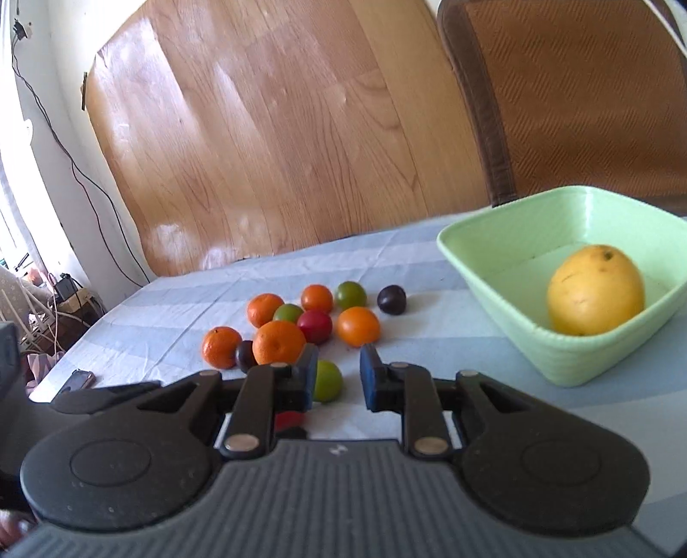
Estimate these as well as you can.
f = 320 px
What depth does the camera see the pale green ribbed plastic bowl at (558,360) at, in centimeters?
12.1 cm from the camera.
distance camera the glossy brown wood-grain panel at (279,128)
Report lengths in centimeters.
44.3 cm.
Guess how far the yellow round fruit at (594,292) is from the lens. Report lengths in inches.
I'd say 4.7 in.
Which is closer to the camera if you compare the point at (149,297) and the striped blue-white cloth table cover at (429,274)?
Should be the striped blue-white cloth table cover at (429,274).
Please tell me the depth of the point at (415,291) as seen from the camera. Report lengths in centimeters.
It's roughly 28.2 cm from the lens.
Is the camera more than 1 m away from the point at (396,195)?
no
